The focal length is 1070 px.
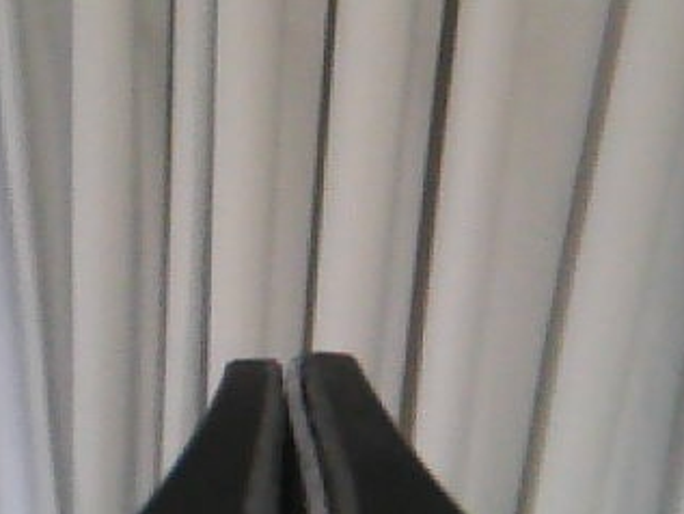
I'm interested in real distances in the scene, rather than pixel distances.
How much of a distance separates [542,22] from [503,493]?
516 millimetres

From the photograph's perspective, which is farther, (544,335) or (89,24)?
(544,335)

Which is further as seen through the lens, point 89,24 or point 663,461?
point 663,461

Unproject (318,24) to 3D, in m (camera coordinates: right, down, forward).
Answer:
(-0.021, -0.215, 0.975)

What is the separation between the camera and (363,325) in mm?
1071

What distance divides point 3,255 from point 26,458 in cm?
22.8

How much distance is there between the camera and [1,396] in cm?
107.0

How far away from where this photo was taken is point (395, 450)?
9.6 centimetres

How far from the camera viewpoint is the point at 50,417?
1.100m

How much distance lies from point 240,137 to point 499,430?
427mm

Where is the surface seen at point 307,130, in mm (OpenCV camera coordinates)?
(-32, -121, 1011)

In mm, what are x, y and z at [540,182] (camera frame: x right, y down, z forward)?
(190, -72, 1026)

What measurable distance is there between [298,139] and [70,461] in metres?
0.425

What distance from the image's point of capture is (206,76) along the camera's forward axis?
0.944 m

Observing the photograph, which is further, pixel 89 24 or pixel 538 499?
pixel 538 499

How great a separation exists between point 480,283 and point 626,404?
208mm

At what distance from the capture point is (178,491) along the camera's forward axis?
8.8cm

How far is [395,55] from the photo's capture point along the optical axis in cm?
95.0

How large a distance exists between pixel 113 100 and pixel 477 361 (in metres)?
0.442

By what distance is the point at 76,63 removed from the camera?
36.78 inches

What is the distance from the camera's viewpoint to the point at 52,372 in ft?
3.543
